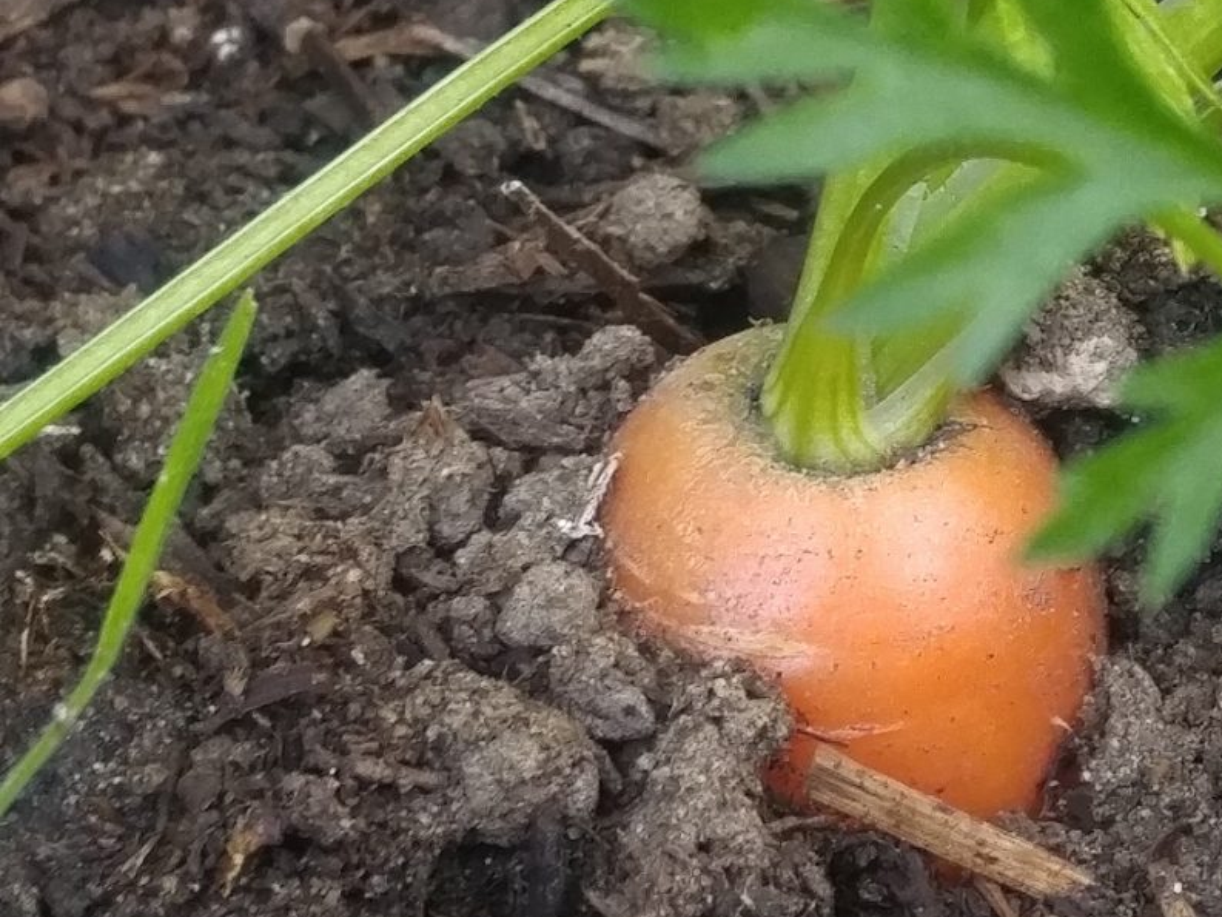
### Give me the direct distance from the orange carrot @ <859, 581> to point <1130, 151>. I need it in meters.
0.063 m

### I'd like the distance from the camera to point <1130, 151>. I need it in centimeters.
15.8 cm

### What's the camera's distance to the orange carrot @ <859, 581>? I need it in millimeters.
213 mm

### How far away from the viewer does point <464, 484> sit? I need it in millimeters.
233 mm

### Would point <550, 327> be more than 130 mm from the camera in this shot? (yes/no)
yes

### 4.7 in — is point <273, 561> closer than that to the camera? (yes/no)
no

